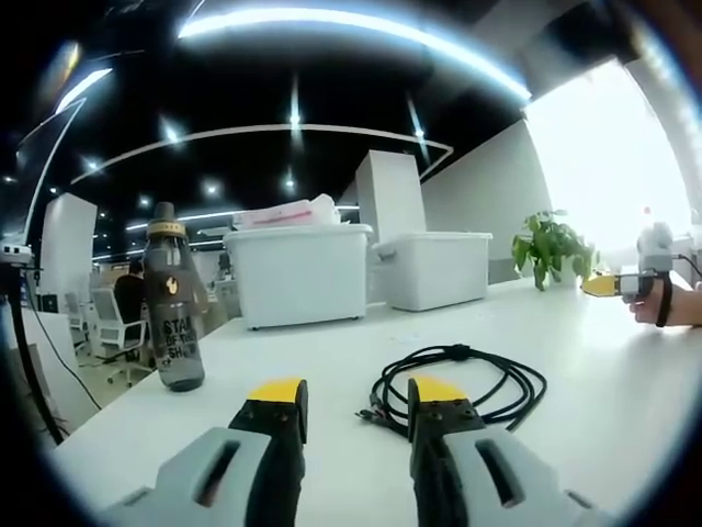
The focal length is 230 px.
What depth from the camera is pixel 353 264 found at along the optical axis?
64.7 cm

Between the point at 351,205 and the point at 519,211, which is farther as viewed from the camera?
the point at 351,205

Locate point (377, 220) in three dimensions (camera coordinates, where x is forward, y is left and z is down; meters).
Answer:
(2.837, -0.234, -0.589)

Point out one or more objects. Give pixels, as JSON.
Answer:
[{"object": "cable", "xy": [460, 384]}, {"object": "white worktop", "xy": [614, 384]}]

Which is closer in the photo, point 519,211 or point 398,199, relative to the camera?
point 519,211

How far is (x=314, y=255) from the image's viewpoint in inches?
24.01

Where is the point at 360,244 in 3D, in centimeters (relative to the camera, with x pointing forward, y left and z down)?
(64.9, -0.4, -6.5)

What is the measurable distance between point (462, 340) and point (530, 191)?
2.657 meters

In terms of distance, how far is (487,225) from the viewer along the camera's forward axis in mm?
2801

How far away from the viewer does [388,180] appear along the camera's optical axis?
291.9cm

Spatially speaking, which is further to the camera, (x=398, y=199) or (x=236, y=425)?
(x=398, y=199)

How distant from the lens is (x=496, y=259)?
2681 millimetres

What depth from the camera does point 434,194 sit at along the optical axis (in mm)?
3994

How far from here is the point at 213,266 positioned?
485.8 centimetres

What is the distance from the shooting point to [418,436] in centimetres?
6.2

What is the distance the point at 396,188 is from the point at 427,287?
254.3 cm

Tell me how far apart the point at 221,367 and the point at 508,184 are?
3179mm

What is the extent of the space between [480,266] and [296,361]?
26.82 inches
